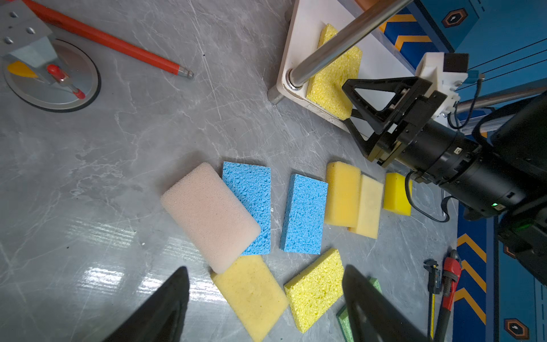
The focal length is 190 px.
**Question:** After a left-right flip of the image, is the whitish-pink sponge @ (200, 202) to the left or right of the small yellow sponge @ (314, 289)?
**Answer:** right

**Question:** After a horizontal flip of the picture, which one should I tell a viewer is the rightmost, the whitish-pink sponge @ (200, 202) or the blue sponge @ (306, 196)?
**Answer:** the whitish-pink sponge

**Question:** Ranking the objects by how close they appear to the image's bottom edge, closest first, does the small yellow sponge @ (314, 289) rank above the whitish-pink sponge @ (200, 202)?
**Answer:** yes

